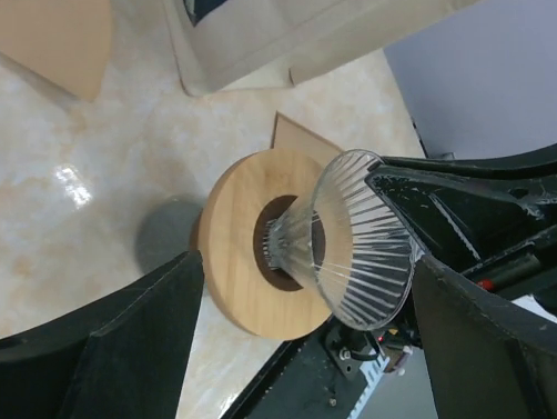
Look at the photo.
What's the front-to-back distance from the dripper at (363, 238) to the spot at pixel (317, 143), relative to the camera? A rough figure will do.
22 cm
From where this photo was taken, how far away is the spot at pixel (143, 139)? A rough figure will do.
37 cm
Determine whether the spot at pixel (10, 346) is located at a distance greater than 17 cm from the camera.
nope
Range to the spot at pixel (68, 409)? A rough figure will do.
7 cm
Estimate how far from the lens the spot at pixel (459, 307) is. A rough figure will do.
10 cm
